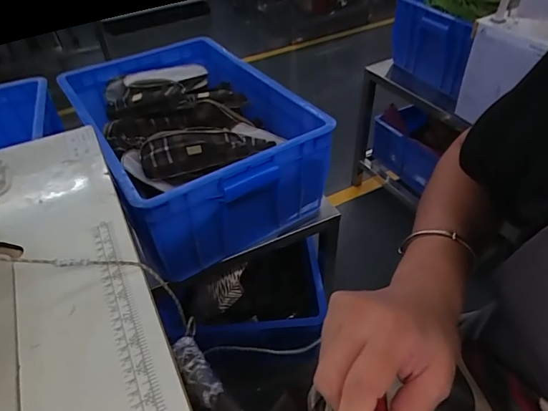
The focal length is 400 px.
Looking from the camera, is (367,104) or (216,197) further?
(367,104)

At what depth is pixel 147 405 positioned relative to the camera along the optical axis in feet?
0.966

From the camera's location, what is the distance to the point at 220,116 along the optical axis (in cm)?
81.8

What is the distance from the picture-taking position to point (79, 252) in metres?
0.411

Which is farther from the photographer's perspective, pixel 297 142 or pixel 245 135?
pixel 245 135

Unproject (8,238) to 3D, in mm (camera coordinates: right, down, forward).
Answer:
(-279, 34, 423)

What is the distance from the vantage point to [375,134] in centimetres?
138.2

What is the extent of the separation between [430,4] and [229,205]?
82.7 centimetres

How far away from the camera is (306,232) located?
2.583ft

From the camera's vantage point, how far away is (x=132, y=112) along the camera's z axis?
0.784 meters

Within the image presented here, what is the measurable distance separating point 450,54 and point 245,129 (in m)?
0.593

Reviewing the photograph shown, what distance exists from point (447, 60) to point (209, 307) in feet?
2.707

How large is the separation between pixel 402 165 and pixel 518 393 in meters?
1.238

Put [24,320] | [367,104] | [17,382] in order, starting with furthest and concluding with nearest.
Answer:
[367,104] → [24,320] → [17,382]

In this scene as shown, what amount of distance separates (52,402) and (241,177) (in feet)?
1.263

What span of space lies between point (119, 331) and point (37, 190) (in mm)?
232

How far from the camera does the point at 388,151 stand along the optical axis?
143.4cm

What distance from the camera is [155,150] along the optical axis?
662 mm

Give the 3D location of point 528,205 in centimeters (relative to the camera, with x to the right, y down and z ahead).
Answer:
(18.4, 0.0, 29.1)

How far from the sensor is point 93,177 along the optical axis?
0.466 meters

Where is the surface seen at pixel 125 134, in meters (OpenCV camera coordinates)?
(-0.279, -0.134, 0.759)

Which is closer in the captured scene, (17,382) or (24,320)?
(17,382)

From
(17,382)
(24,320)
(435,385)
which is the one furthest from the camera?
(24,320)
